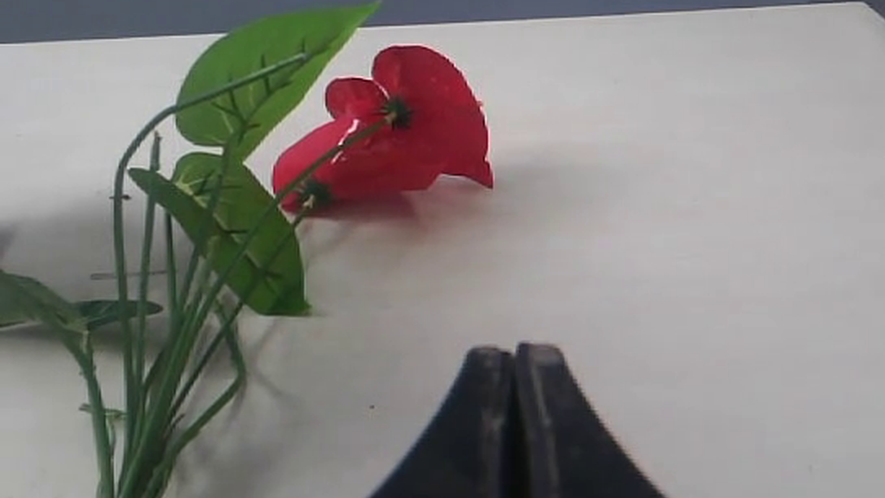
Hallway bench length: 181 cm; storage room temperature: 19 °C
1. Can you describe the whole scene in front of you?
A bunch of artificial-looking red flowers with green stems and leaves lies on the left side of a pale tabletop. The right side of the table is mostly bare, and a darker grey area shows beyond its far edge. My dark gripper reaches in from the bottom of the view.
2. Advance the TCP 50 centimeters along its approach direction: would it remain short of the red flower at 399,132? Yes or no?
no
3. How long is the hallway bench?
181 cm
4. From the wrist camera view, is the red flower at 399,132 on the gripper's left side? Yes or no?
yes
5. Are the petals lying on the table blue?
No, they're red.
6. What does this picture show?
Artificial-looking red flowers with green leaves and stems lie on a pale surface, with a dark gripper at the bottom of the view.
